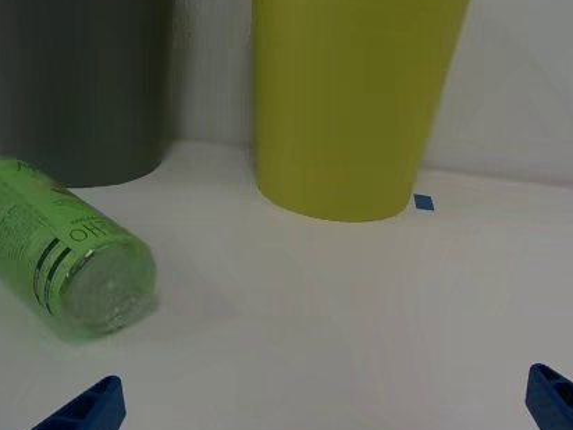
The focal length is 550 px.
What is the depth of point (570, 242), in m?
0.522
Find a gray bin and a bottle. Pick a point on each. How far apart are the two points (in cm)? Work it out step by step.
Gray bin: pixel (84, 27), depth ≈ 43.1 cm
Bottle: pixel (81, 272), depth ≈ 29.2 cm
Difference across the image ≈ 19.4 cm
Depth difference = 43.1 - 29.2 = 13.9 cm
Straight-line distance = sqrt(difference across the image^2 + depth difference^2) = sqrt(19.4^2 + 13.9^2) = 23.9 cm
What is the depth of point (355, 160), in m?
0.470
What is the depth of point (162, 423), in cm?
27.0
